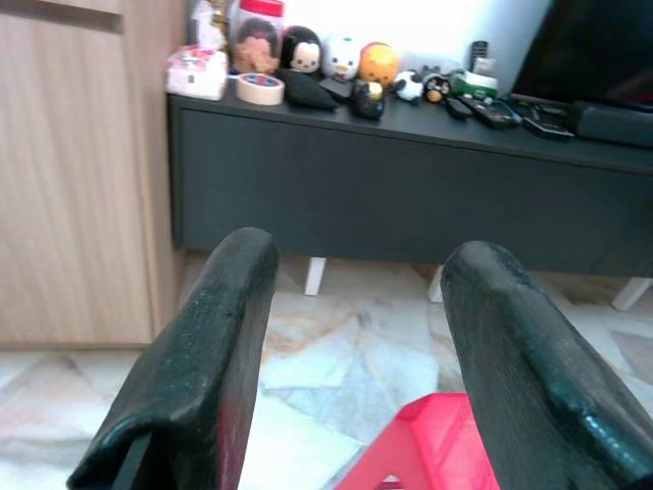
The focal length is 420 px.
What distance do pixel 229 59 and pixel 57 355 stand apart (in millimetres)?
742

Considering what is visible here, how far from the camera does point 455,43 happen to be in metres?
1.14

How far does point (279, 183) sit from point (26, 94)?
43.9 centimetres

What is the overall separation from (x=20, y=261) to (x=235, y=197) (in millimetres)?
383

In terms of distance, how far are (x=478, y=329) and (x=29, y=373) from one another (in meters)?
1.02

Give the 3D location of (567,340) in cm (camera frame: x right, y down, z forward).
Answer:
(3.6, 1.5, 6.3)

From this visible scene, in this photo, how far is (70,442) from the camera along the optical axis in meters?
0.75

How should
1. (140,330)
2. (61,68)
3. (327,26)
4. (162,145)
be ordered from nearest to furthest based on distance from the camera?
(61,68) → (162,145) → (140,330) → (327,26)

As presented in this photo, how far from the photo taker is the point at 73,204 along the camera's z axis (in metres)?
0.64

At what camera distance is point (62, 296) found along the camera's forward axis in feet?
2.43

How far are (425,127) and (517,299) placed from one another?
87.4 centimetres

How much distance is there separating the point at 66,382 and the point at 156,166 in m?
0.50

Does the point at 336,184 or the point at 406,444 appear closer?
the point at 406,444

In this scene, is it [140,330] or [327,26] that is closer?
[140,330]

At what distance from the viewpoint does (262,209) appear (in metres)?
0.89

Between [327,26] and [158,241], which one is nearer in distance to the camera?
[158,241]

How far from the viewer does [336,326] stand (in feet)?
3.63

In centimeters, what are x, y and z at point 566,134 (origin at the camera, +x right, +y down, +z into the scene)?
(57.8, -26.7, 101.3)

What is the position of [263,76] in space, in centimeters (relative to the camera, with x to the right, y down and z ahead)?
(-13.5, -33.4, 82.8)

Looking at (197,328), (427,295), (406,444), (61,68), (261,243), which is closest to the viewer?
(197,328)

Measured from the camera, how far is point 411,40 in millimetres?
1112

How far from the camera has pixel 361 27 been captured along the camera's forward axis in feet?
3.51

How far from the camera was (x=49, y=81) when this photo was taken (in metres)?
0.53
